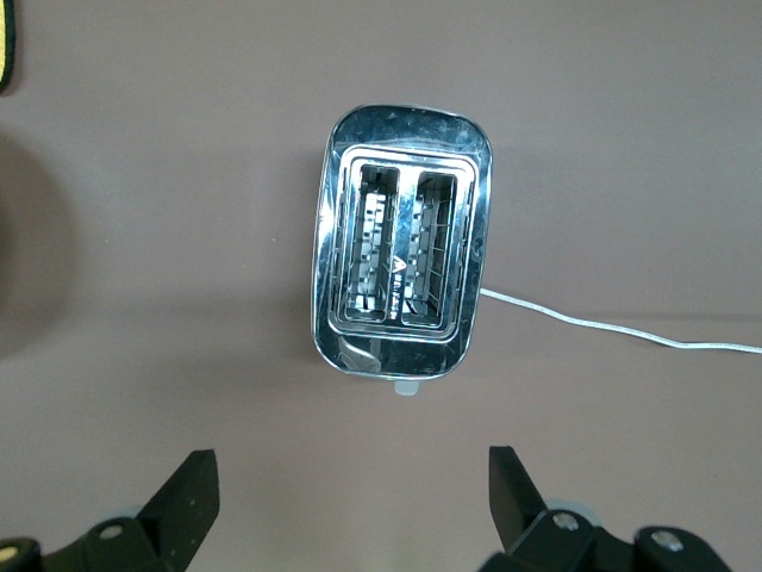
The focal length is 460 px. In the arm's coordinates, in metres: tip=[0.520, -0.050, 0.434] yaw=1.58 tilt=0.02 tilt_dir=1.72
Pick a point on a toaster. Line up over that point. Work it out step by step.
Toaster: at (400, 256)
Spot straight below the gripper: (363, 320)
Error right in the picture ≈ 0.034 m
Error up in the picture ≈ 0.058 m
Picture right, in the arm's axes = (cos(yaw), sin(yaw)) = (cos(1.58), sin(1.58)) = (-0.009, 1.000)
Picture up, in the arm's axes = (-sin(yaw), cos(yaw)) = (-1.000, -0.009)
Move = error right × picture right + error up × picture up = 0.034 × (-0.009, 1.000) + 0.058 × (-1.000, -0.009) = (-0.058, 0.033) m
Goal = tip + move = (0.520, -0.050) + (-0.058, 0.033) = (0.462, -0.017) m
Distance to move = √((-0.058)² + 0.033²) = 0.067 m
Lined up to begin with (within 0.02 m)? 0.067 ≥ 0.02, so no
